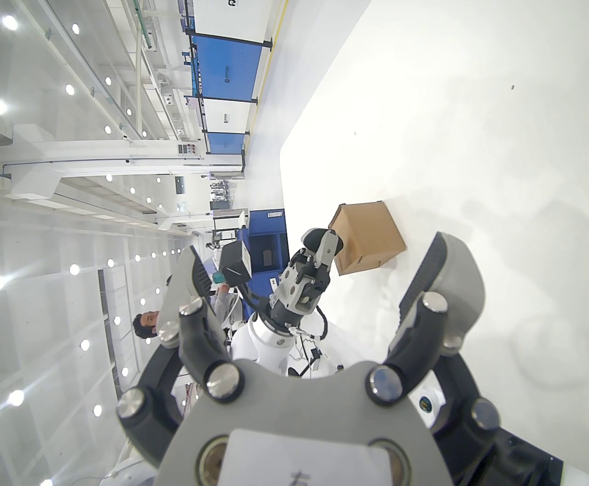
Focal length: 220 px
<question>Range to the small brown carton at x=368, y=232?</question>
<answer>0.33 m</answer>
<question>Please determine whether point x=91, y=404 is closer to the camera than point x=498, y=26. Yes or no?</question>
<answer>no</answer>
<question>How far off is point x=91, y=404 from the small brown carton at x=368, y=232?</question>
<answer>5.65 m</answer>
<question>Determine the additional camera distance of point x=93, y=83 over point x=195, y=43.</question>
<answer>0.47 m</answer>
<question>Tell me the distance between the camera and point x=156, y=65.</question>
<answer>4.41 m</answer>
<question>what's the real distance point x=498, y=26 to point x=93, y=83</question>
<answer>5.74 m</answer>
<question>How far away from the viewer does point x=109, y=66 sit?</question>
<answer>3.82 m</answer>
<question>Measure how far point x=195, y=43 and point x=109, y=66 are from each other.</question>
<answer>2.29 m</answer>
